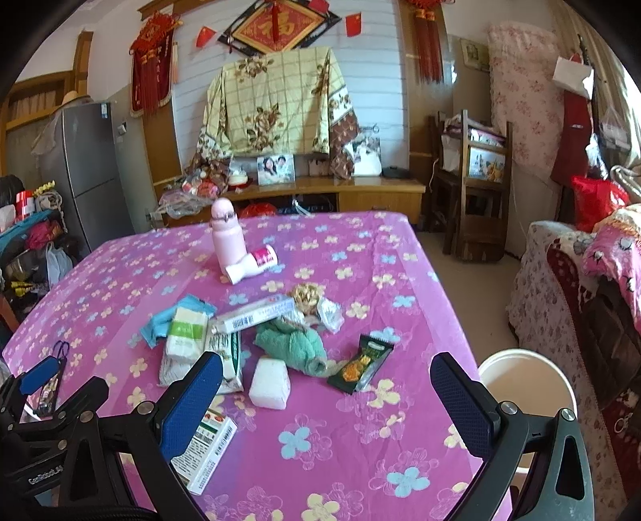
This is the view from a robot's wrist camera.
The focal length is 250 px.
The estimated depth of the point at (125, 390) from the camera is 27.0 cm.
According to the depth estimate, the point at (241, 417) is 25.4 cm from the camera.
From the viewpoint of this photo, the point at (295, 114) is 128.6 cm away.
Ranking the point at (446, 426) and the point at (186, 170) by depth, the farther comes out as the point at (186, 170).
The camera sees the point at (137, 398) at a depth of 26.1 cm.
